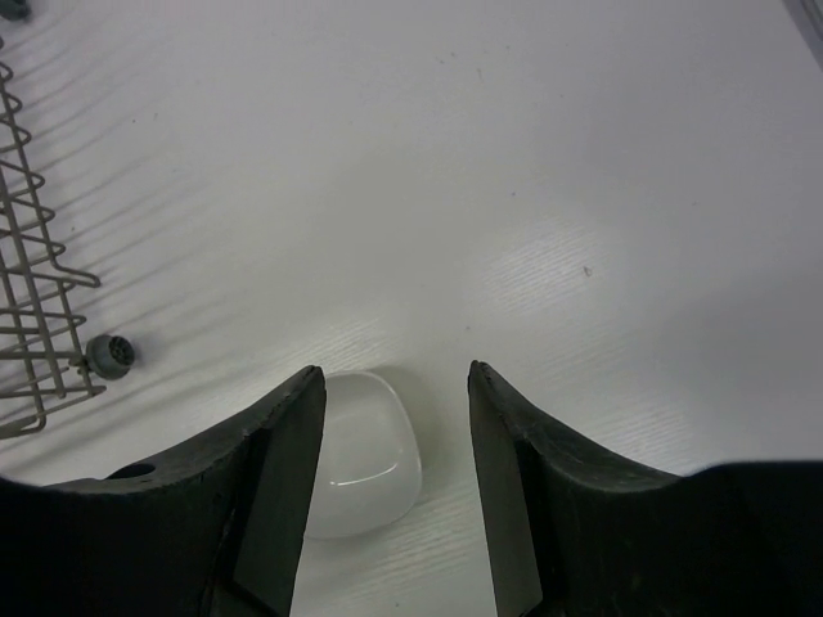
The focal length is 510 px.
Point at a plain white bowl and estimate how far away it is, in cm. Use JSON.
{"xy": [369, 476], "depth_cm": 36.9}
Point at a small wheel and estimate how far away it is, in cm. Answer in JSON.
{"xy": [109, 354], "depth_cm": 36.7}
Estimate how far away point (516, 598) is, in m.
0.083
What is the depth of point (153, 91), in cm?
41.9
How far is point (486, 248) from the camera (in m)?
0.366
